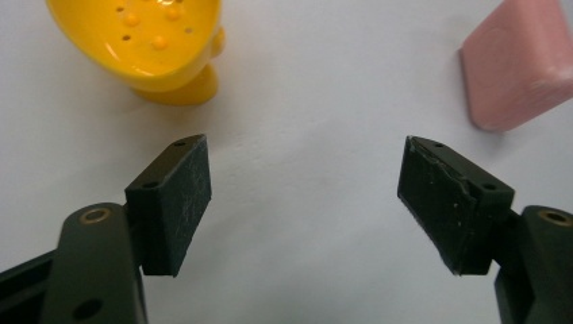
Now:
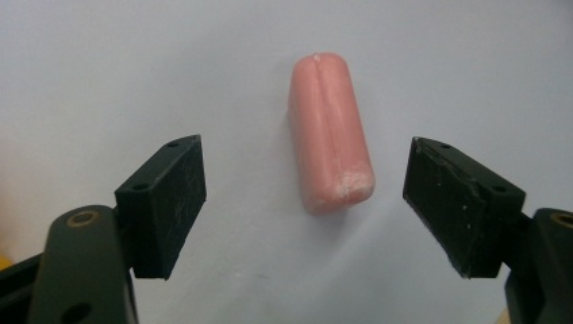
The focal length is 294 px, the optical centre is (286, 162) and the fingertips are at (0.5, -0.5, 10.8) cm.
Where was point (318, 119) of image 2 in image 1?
[539, 23]
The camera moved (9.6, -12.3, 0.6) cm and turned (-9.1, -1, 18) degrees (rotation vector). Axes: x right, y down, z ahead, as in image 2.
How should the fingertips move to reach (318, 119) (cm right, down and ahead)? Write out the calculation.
Match in image 1: (539, 23)
Lens distortion: small
Corrected for the turn = (539, 23) rotated by (9.1, 1, -18) degrees = (508, -127)
Parallax in y = -127 − 119 = -246 px
Pixels from centre = -127 − 162 = -289 px
Depth = (focal length × move down − pixels from centre × move ahead) / parallax = (294 × (-12.3) − (-289) × 0.6) / (-246) = (-3616.2 − (-173.4)) / (-246) = -3442.8 / (-246) = 14.0 cm
Right of the camera = (x − centre x) × depth / focal length = (318 − 286) × 14.0 / 294 = 1.5 cm
Down from the camera = (y − centre y) × depth / focal length = (119 − 162) × 14.0 / 294 = -2.0 cm
From the fingertips = (right, down, depth) − fingertips = (1.5, -2.0, 14.0) − (0.5, -0.5, 10.8) = (1.0, -1.5, 3.2) cm
Between the fingers? no
